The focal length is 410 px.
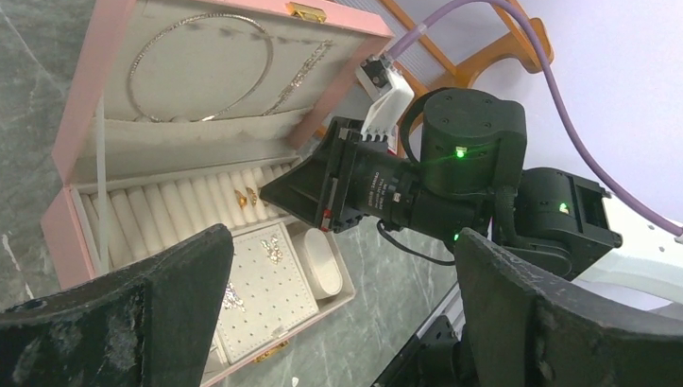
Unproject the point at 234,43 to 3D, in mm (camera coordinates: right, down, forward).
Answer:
(-75, -105, 287)

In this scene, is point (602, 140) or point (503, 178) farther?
point (602, 140)

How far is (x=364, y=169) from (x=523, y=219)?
5.18 inches

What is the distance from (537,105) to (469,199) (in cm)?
46.1

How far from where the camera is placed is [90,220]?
29.6cm

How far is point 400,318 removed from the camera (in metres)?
0.60

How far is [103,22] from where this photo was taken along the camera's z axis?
0.708 feet

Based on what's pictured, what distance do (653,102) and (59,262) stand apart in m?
0.74

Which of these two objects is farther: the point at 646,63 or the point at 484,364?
the point at 646,63

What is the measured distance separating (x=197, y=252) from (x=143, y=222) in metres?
0.24

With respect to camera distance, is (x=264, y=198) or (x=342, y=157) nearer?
(x=342, y=157)

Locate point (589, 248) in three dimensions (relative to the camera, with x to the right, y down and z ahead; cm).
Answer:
(17.8, 3.9, 28.4)

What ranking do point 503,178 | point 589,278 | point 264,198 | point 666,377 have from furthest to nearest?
point 264,198, point 589,278, point 503,178, point 666,377

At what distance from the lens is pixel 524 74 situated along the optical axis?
26.20 inches

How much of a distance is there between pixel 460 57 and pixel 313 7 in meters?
0.46

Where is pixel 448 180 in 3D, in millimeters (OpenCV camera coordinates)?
(76, -10, 287)

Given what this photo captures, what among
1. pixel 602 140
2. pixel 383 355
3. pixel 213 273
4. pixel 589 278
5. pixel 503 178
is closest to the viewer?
pixel 213 273

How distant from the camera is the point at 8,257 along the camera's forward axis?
0.32 m

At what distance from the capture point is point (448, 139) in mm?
262

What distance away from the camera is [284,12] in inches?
10.18

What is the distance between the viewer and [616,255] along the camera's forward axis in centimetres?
29.1

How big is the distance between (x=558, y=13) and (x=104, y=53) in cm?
64.0

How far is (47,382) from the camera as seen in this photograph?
6.3 centimetres
